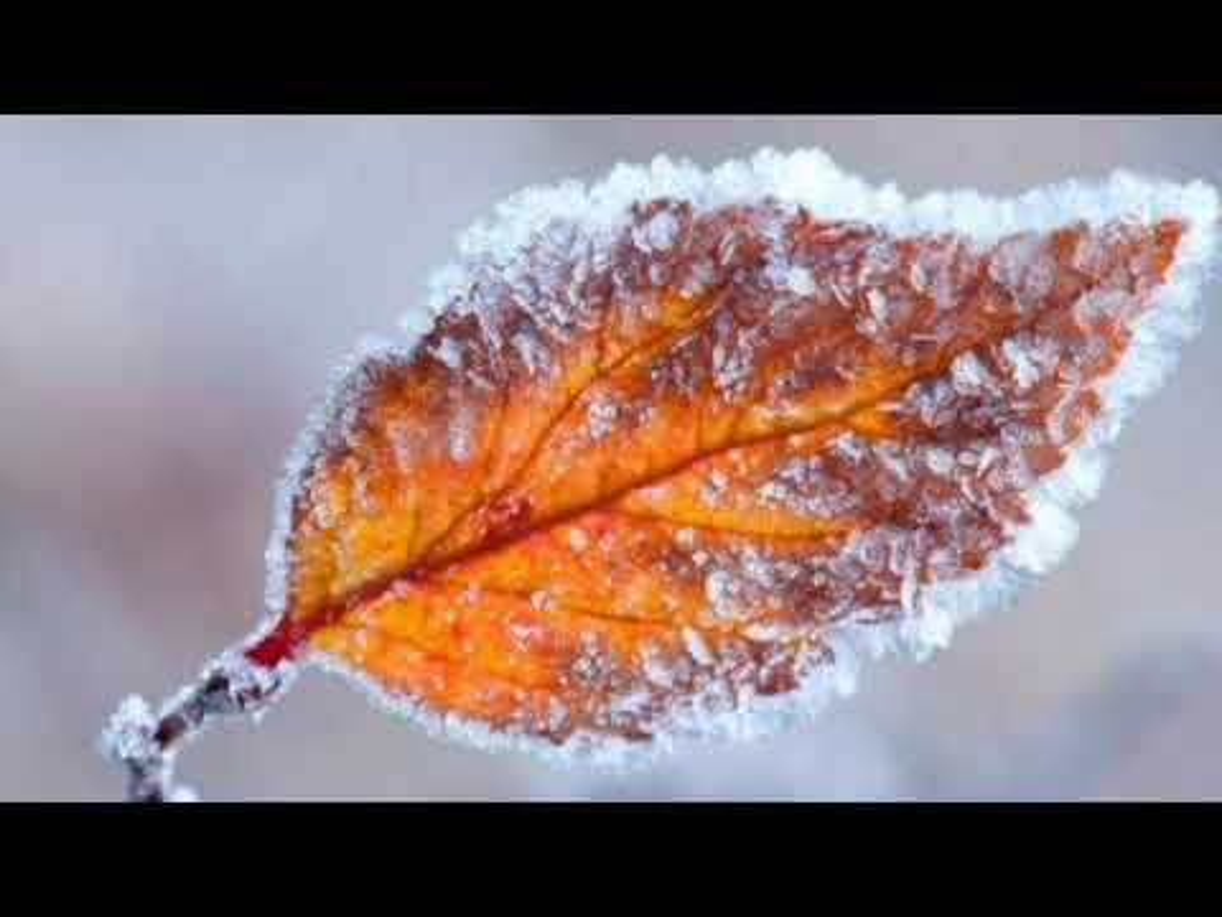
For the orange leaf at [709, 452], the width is 2.1 centimetres.
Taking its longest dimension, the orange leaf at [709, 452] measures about 4.5 centimetres.
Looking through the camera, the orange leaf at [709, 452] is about 9.7 centimetres away.
